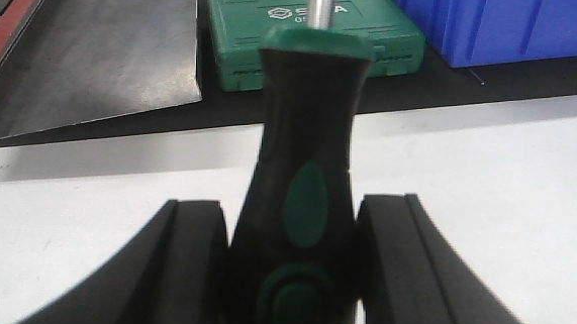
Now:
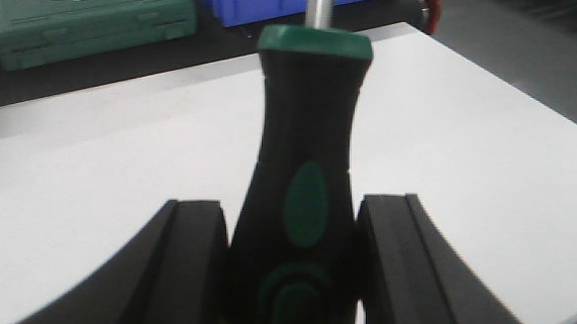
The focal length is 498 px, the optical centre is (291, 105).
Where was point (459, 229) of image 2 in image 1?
out of view
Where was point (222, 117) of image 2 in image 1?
[457, 186]
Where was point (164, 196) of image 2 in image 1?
hidden
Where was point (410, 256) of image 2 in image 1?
on the gripper
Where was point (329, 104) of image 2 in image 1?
moved
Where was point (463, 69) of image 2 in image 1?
out of view
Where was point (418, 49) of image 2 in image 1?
out of view
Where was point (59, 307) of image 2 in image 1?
on the gripper
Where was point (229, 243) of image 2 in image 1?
on the gripper
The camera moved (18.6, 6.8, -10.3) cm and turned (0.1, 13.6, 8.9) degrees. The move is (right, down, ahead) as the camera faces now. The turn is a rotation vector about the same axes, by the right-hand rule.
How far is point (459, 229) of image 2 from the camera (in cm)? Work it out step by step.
Match in image 1: out of view, so can't triangulate
Depth by eye ≈ 61.9 cm
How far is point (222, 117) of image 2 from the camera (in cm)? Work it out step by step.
Match in image 1: (457, 186)
Lens distortion: small
Corrected for the turn = (457, 186) rotated by (-0.1, -13.6, -8.9) degrees = (343, 166)
Parallax in x = 343 - 222 = 121 px
Pixels from centre = 343 - 291 = 52 px
Depth = (focal length * move right - pixels from centre * move ahead) / parallax = (498 * 18.6 - 52 * (-10.3)) / 121 = (9262.8 - (-535.6)) / 121 = 9798.4 / 121 = 81.0 cm
